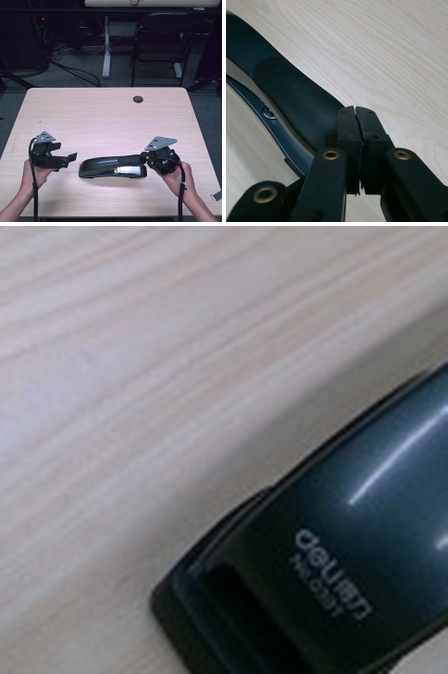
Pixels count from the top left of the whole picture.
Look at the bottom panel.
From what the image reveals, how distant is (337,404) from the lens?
0.816ft

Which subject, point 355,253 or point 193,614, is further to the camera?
point 355,253

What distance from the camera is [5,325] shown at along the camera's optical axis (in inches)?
8.82

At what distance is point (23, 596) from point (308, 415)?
10.2cm

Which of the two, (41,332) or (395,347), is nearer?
(41,332)

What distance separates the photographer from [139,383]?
23.0cm

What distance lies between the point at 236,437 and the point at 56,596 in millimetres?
71

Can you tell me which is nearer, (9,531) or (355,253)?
(9,531)

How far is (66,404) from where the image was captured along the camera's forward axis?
0.717 ft

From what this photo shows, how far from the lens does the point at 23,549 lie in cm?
19.6

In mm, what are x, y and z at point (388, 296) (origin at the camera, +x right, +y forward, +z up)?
(55, 277, 53)

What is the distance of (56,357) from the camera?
0.736 ft

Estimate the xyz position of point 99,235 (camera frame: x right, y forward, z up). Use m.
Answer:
(-0.041, 0.251, 0.070)

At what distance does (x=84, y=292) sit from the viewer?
0.24m

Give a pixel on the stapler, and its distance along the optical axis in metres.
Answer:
(373, 563), 0.176 metres

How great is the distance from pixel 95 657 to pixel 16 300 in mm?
108

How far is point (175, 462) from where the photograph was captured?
8.71 inches

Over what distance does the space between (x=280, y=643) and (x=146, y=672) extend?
0.109 ft
